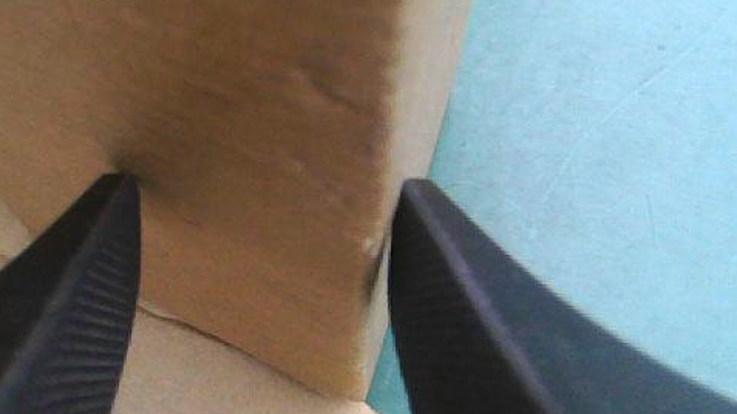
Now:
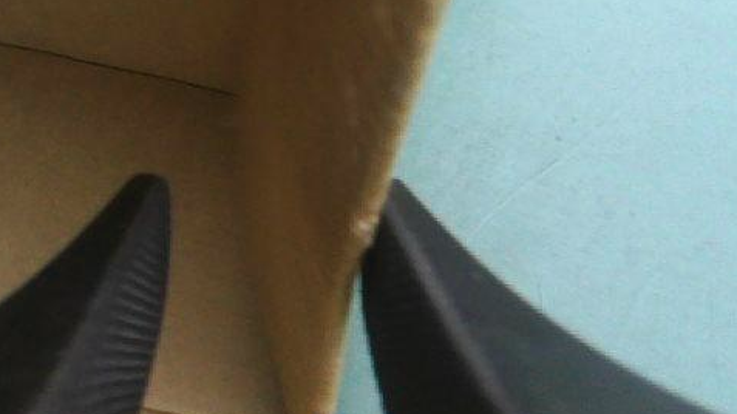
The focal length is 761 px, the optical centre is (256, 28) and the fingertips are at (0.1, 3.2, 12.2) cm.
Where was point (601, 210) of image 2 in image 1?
[712, 117]
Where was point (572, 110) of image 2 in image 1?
[674, 18]
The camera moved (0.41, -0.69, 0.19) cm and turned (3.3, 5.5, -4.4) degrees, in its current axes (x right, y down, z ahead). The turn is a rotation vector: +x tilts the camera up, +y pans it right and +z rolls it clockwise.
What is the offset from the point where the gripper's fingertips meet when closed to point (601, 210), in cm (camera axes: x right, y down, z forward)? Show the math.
In image 1: (712, 117)
Lens distortion: small
With the camera's turn undone = (712, 117) rotated by (-3.3, -5.5, 4.4) degrees = (612, 187)
Parallax in y = 187 − 210 = -23 px
Pixels from centre = 187 − 28 = 159 px
Depth = (focal length × move down − pixels from centre × move ahead) ÷ parallax = (761 × (-0.69) − 159 × 0.19) ÷ (-23) = (-525.09 − 30.21) ÷ (-23) = -555.3 ÷ (-23) = 24.1 cm
Right of the camera = (x − centre x) × depth ÷ focal length = (601 − 256) × 24.1 ÷ 761 = 10.9 cm
Down from the camera = (y − centre y) × depth ÷ focal length = (210 − 28) × 24.1 ÷ 761 = 5.8 cm
From the fingertips = (right, down, depth) − fingertips = (10.9, 5.8, 24.1) − (0.1, 3.2, 12.2) = (10.8, 2.6, 11.9) cm
Would closing now pinch that exact spot? no
